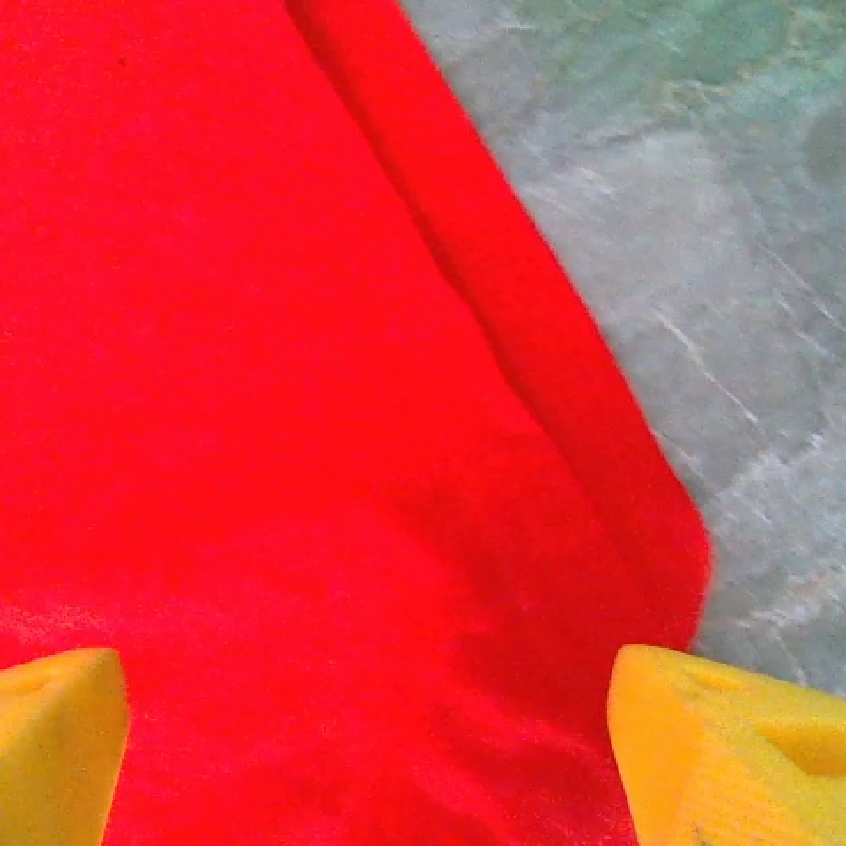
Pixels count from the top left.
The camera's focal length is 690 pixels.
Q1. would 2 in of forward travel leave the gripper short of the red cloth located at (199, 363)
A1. yep

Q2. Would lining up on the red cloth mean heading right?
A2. nope

